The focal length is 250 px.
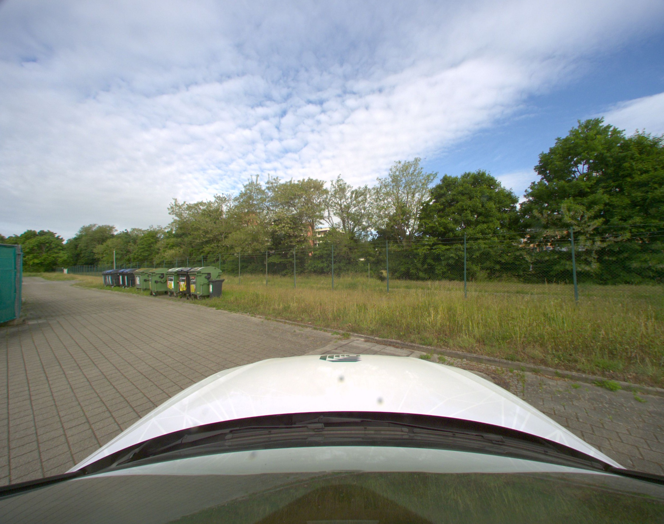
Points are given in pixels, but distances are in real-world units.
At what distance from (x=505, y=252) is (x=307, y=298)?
17653mm

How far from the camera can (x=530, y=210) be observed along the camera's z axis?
18.4 meters

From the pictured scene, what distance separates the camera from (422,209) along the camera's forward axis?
2187 cm

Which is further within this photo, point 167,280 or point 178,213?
point 178,213

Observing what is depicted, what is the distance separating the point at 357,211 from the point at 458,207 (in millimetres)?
10508

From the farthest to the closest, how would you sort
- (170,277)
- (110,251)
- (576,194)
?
1. (110,251)
2. (576,194)
3. (170,277)

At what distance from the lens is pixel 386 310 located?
595 cm

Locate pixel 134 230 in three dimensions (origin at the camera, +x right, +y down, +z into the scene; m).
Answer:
(-62.07, -9.22, 76.17)

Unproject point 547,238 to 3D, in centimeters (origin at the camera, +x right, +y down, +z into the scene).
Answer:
(1805, -184, 2127)

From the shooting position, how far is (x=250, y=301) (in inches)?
350

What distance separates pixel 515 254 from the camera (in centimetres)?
1858

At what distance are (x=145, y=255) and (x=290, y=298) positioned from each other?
67.2 meters

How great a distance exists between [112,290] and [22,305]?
13.2 meters

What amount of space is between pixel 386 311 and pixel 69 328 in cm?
773

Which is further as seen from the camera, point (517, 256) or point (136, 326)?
point (517, 256)

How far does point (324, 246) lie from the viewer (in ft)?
94.7

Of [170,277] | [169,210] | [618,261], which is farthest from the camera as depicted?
[169,210]

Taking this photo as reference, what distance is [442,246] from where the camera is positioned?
20.1m

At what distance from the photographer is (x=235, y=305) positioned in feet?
28.6

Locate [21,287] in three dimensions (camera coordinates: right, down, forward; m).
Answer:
(-8.12, 0.68, 6.41)

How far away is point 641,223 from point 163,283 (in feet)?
86.1

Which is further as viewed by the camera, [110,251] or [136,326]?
[110,251]

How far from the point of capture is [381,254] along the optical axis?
25161mm
